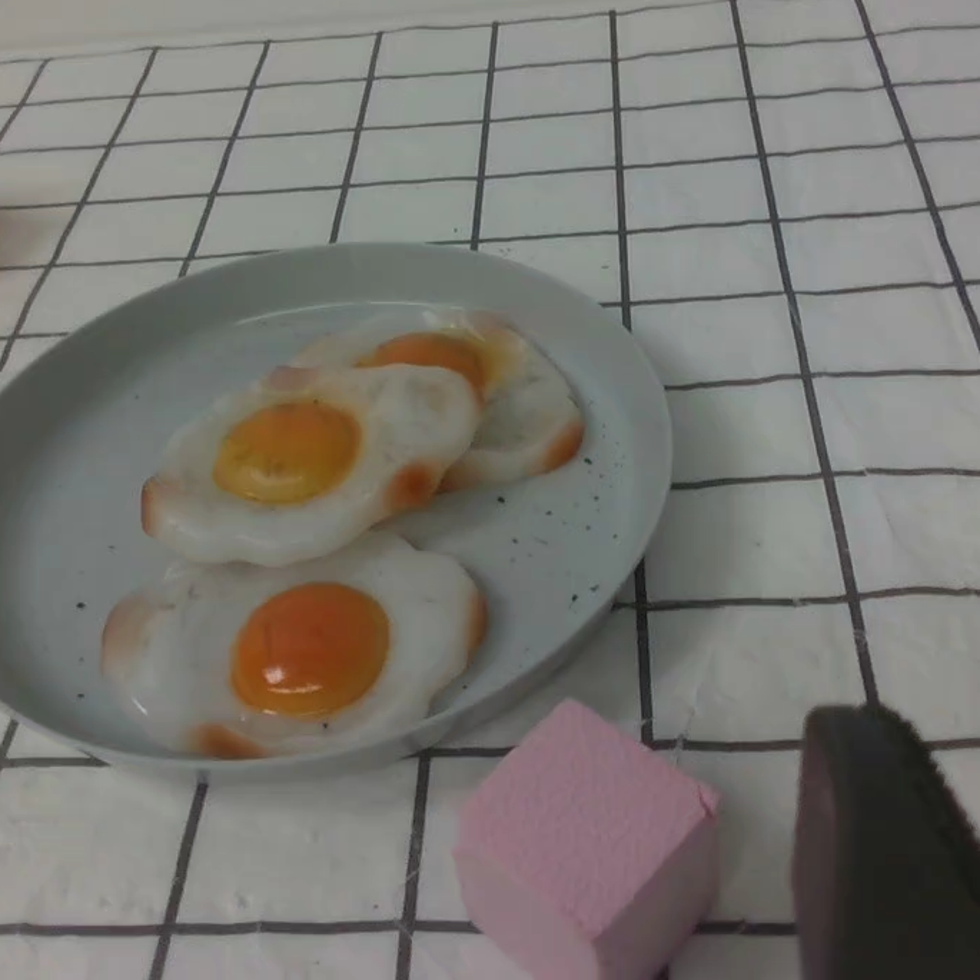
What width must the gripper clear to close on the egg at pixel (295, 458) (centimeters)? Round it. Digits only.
9
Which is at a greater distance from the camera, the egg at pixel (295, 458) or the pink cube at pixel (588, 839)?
egg
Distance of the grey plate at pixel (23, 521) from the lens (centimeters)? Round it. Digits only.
34
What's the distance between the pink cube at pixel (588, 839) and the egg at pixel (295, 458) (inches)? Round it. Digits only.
5
